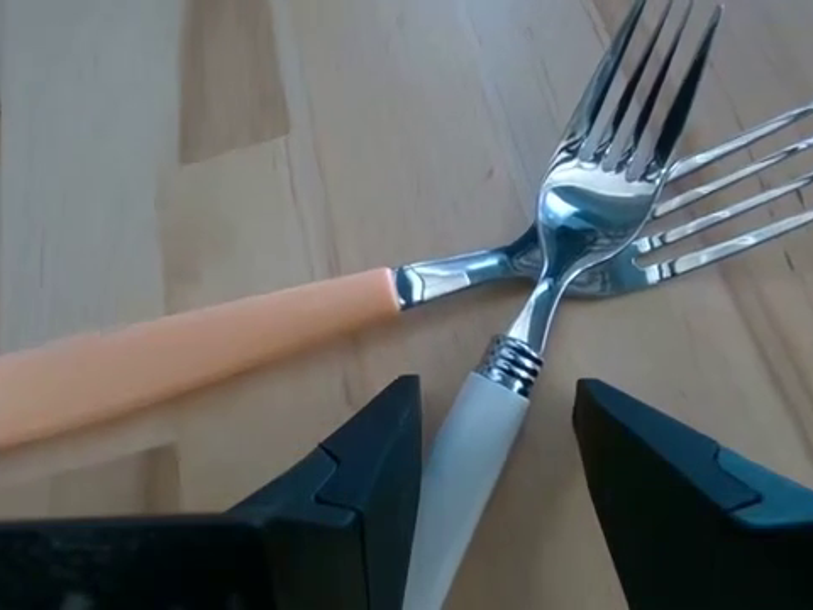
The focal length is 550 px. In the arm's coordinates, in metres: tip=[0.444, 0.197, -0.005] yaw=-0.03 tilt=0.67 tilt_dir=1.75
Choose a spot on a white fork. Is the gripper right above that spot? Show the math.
White fork: at (486, 444)
Where the gripper would land: (515, 398)
Offset right in the picture ≈ -0.005 m
Offset up in the picture ≈ -0.009 m
Picture right, in the arm's axes = (cos(yaw), sin(yaw)) = (cos(-0.03), sin(-0.03)) = (1.000, -0.030)
Picture up, in the arm's axes = (-sin(yaw), cos(yaw)) = (0.030, 1.000)
Move = offset right * picture right + offset up * picture up = -0.005 * (1.000, -0.030) + (-0.009) * (0.030, 1.000) = (-0.005, -0.009) m
Target = tip + move = (0.444, 0.197) + (-0.005, -0.009) = (0.439, 0.188) m
Distance to move = sqrt((-0.005)^2 + (-0.009)^2) = 0.010 m
Lined up (within 0.02 m)? 0.010 < 0.02, so yes
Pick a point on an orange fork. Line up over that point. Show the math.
Orange fork: at (165, 360)
Where the gripper would land: (515, 398)
Offset right in the picture ≈ -0.069 m
Offset up in the picture ≈ 0.007 m
Picture right, in the arm's axes = (cos(yaw), sin(yaw)) = (cos(-0.03), sin(-0.03)) = (1.000, -0.030)
Picture up, in the arm's axes = (-sin(yaw), cos(yaw)) = (0.030, 1.000)
Move = offset right * picture right + offset up * picture up = -0.069 * (1.000, -0.030) + 0.007 * (0.030, 1.000) = (-0.069, 0.009) m
Target = tip + move = (0.444, 0.197) + (-0.069, 0.009) = (0.375, 0.206) m
Distance to move = sqrt((-0.069)^2 + 0.009^2) = 0.070 m
Already lined up (within 0.02 m)? 0.070 >= 0.02, so no
